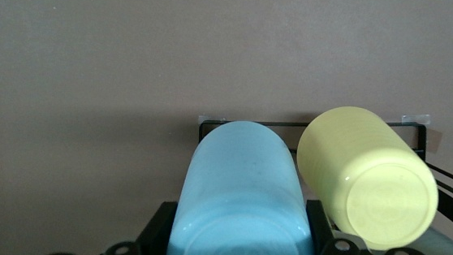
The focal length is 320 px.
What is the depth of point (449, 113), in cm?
33.2
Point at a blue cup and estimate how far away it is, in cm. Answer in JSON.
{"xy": [241, 209], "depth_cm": 11.9}
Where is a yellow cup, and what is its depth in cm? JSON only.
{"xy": [369, 173], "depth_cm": 16.9}
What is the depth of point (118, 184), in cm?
31.9
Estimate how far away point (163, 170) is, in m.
0.320
